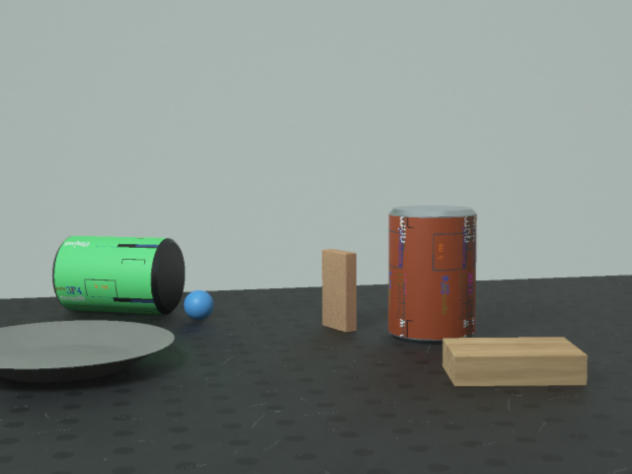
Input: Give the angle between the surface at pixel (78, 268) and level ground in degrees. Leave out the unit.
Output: 74
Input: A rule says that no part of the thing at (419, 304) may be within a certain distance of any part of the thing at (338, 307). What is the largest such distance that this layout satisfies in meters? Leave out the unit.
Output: 0.030
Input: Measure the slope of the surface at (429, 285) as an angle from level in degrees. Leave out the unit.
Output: 90
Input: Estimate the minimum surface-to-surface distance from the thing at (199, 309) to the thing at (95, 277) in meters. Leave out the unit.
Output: 0.022
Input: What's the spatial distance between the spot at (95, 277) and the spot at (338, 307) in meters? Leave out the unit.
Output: 0.238
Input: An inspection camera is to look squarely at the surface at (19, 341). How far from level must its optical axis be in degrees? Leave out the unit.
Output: 63
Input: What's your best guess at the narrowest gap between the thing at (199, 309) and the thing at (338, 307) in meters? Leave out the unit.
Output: 0.106
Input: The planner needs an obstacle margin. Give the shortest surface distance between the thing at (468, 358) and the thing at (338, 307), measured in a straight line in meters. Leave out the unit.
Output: 0.143
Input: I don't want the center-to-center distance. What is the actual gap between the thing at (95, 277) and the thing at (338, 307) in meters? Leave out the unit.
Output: 0.156
